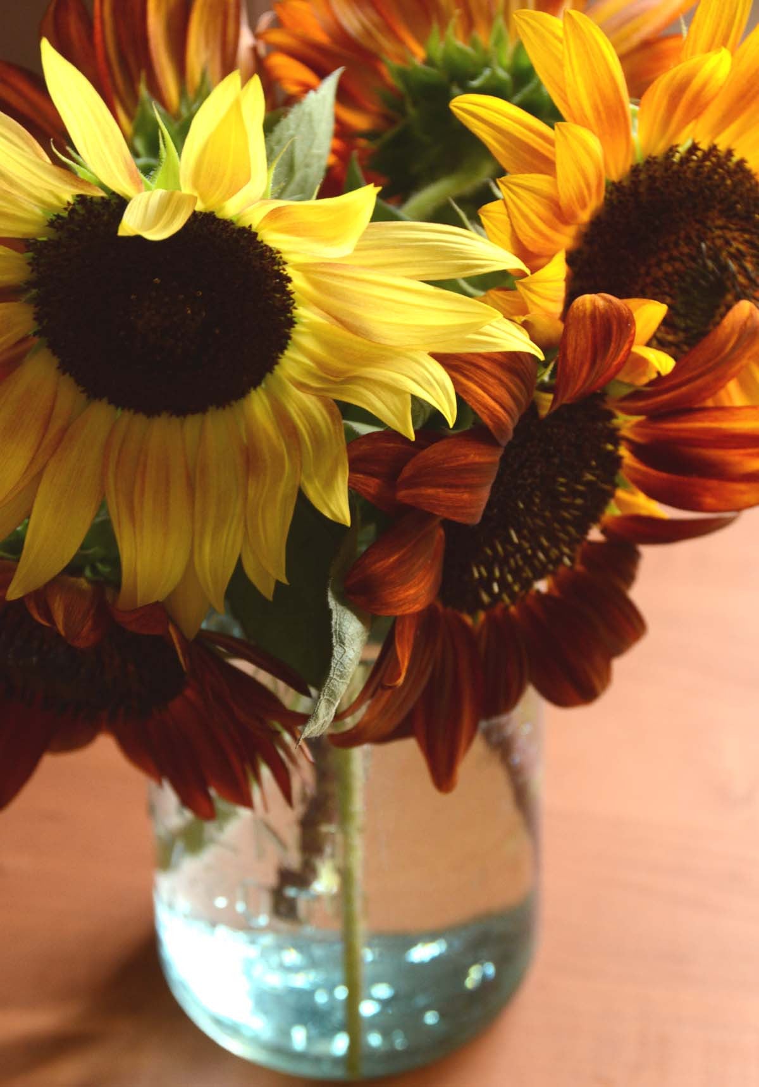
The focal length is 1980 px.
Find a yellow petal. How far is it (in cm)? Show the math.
Pixel: (386, 304)
Edges: (293, 285), (484, 324)
Size in pixels = √((484 − 293)² + (324 − 285)²) = 195 px
True size ≈ 3.8 cm
Depth = focal length × true size / size in pixels = 1980 × 3.8 / 195 = 38.6 cm
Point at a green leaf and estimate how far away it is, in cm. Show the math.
Pixel: (343, 640)
Edges: (323, 734), (356, 516)
Size in pixels = √((356 − 323)² + (734 − 516)²) = 220 px
True size ≈ 4.5 cm
Depth = focal length × true size / size in pixels = 1980 × 4.5 / 220 = 40.5 cm
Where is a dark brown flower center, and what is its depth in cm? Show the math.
Pixel: (159, 310)
Edges: (30, 281), (290, 336)
Size in pixels = √((290 − 30)² + (336 − 281)²) = 266 px
True size ≈ 5.5 cm
Depth = focal length × true size / size in pixels = 1980 × 5.5 / 266 = 40.9 cm
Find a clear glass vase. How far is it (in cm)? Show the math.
Pixel: (357, 905)
Edges: (174, 989), (536, 823)
Size in pixels = √((536 − 174)² + (989 − 823)²) = 398 px
True size ≈ 11.4 cm
Depth = focal length × true size / size in pixels = 1980 × 11.4 / 398 = 56.7 cm
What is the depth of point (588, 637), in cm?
50.6
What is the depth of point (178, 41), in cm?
45.9
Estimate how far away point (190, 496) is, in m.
0.427
